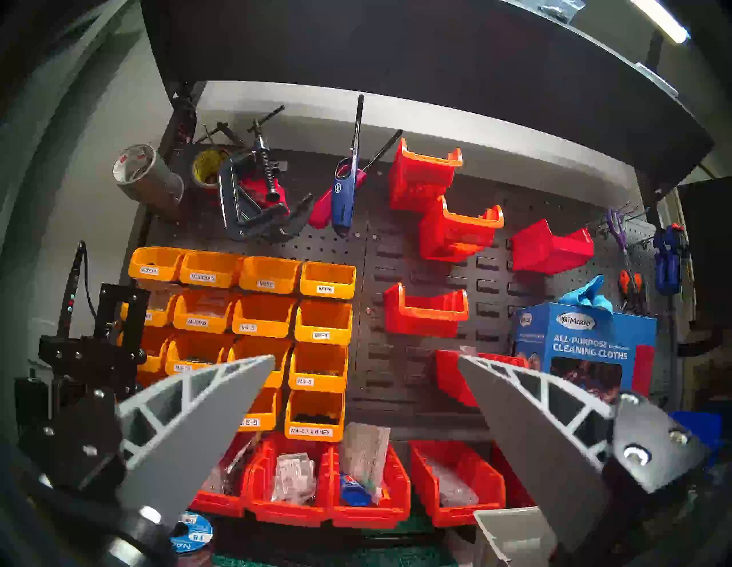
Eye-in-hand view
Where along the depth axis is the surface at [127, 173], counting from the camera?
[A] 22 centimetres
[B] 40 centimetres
B
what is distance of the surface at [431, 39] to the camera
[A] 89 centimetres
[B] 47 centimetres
B
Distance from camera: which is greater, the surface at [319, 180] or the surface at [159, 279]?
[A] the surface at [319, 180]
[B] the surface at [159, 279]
A
